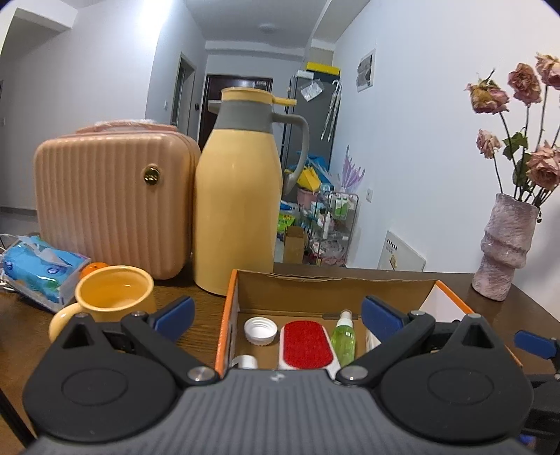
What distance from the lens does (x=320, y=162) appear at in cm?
252.5

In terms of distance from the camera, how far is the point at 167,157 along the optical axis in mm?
327

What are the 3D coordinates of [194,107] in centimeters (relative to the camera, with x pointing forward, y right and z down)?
(377.1, -138.8, -206.6)

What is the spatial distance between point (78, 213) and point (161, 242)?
0.16 m

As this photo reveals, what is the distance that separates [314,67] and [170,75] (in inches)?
68.15

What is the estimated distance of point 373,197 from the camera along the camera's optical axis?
174.0cm

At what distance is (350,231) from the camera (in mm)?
2089

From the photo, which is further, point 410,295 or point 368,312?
point 410,295

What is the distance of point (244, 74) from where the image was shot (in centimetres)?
397.6

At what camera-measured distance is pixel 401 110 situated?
135.7 cm

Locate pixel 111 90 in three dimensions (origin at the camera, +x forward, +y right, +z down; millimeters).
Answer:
(1982, -1718, -1475)

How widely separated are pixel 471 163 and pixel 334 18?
257.6cm

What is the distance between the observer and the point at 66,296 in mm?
271

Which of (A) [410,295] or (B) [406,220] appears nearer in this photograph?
(A) [410,295]

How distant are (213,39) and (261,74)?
110.0cm

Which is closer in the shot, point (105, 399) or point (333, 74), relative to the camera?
point (105, 399)

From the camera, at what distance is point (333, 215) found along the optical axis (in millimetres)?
1963
